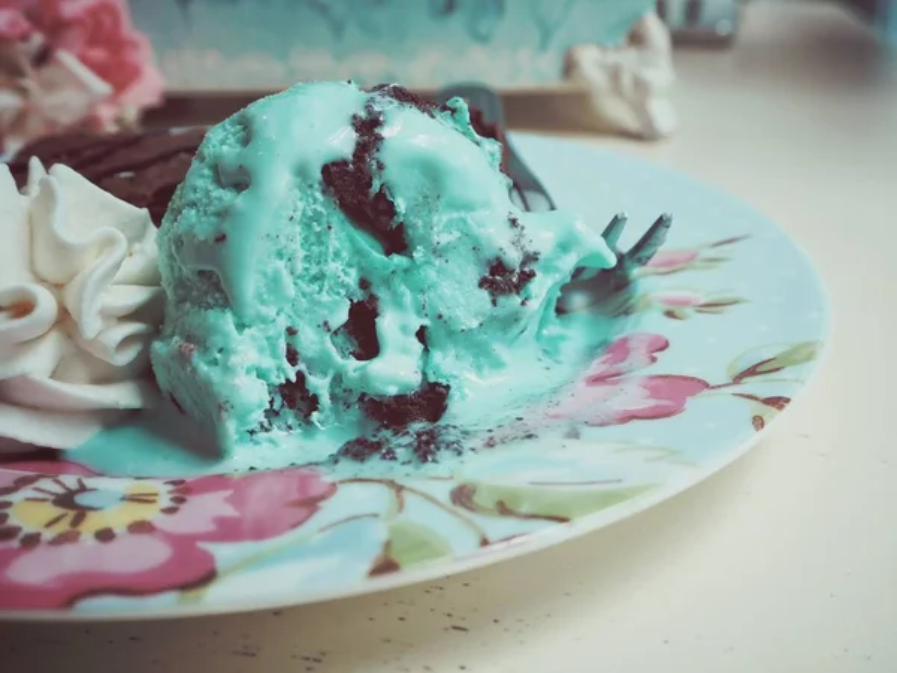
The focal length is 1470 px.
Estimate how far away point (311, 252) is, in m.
0.226
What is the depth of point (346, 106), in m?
0.226
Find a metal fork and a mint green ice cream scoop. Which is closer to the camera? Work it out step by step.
Metal fork: at (544, 201), depth ≈ 28.5 cm
Mint green ice cream scoop: at (355, 266), depth ≈ 23.0 cm
Comparison: 23.0 < 28.5
Closer: mint green ice cream scoop
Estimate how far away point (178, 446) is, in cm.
22.2
